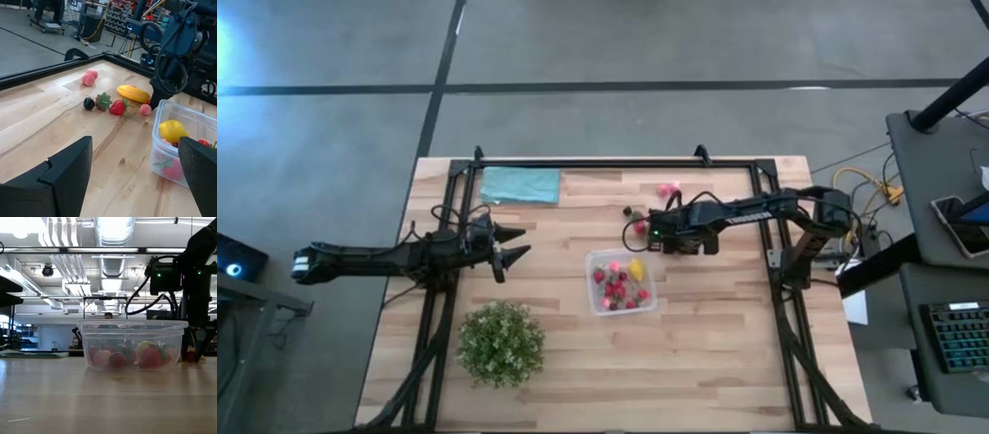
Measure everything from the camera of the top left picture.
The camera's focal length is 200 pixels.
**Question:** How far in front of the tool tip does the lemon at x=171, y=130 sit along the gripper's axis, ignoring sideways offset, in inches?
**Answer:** The lemon at x=171, y=130 is 9.9 inches ahead.

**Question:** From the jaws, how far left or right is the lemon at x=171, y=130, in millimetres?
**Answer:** I'd say 93 millimetres to the right.

